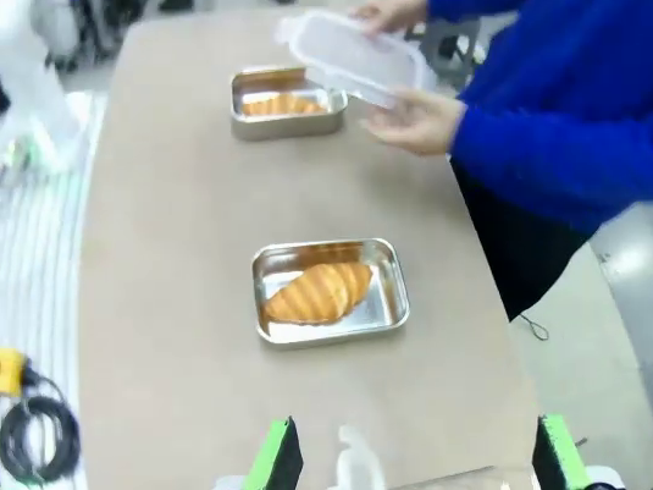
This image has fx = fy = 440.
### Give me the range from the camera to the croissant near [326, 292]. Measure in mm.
536 mm

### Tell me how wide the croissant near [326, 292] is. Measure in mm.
71 mm

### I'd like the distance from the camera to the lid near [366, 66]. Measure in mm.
555 mm

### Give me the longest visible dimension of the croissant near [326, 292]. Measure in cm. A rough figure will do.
12 cm

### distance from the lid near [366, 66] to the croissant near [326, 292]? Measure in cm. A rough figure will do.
32 cm

